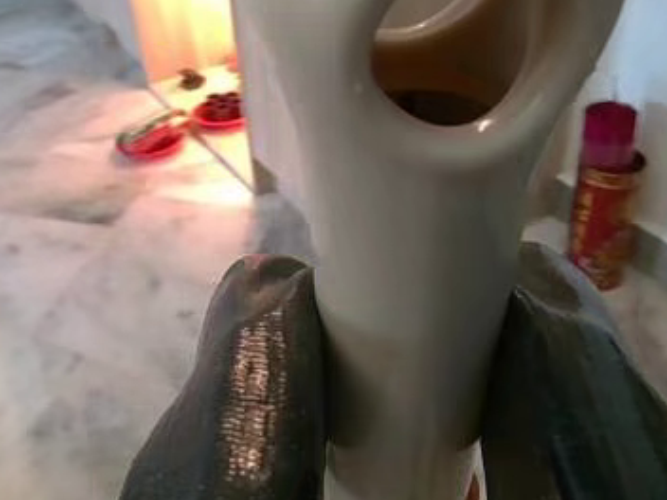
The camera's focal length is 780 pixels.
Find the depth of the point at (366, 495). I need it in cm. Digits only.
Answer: 9.7
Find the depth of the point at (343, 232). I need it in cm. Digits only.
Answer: 7.2
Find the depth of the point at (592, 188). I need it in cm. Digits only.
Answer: 113.3
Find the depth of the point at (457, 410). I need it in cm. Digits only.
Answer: 8.6
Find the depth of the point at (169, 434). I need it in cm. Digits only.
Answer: 6.7
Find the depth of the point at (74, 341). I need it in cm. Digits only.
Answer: 120.3
